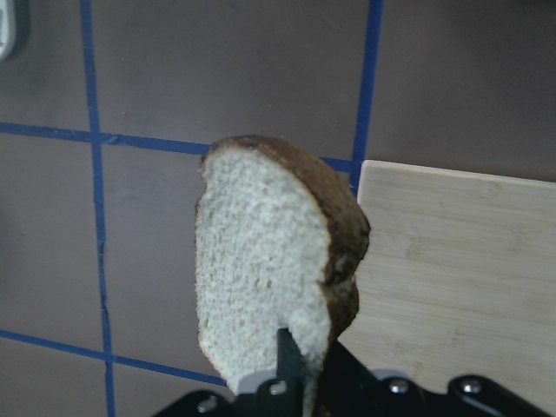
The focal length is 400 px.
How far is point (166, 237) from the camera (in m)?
0.382
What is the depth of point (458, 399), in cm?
10.4
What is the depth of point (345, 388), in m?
0.114
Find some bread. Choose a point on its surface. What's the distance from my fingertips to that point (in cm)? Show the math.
Where the fingertips would meet: pixel (309, 354), depth ≈ 16.0 cm
Bread: pixel (260, 261), depth ≈ 14.8 cm
Ahead = object depth - fingertip depth = 14.8 - 16.0 = -1.2 cm
Right of the fingertips ≈ -1.9 cm
Down from the fingertips ≈ -3.8 cm
Straight-line distance = √(ahead² + right² + down²) = √((-1.2)² + (-1.9)² + (-3.8)²) = 4.4 cm
